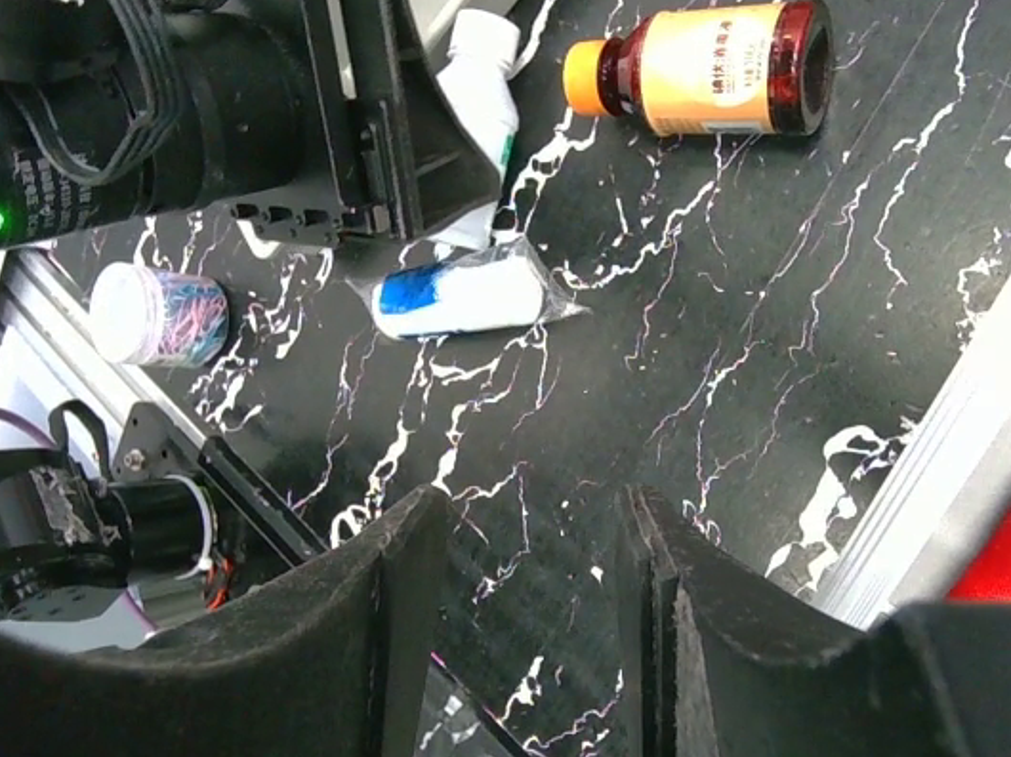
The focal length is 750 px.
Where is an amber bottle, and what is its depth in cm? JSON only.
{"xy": [741, 67], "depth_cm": 25.6}
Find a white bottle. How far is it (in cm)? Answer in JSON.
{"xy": [485, 39], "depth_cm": 32.7}
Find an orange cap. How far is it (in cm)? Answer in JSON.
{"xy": [582, 96], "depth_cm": 30.1}
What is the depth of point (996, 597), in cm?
23.7
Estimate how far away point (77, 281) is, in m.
0.56
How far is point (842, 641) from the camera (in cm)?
6.9
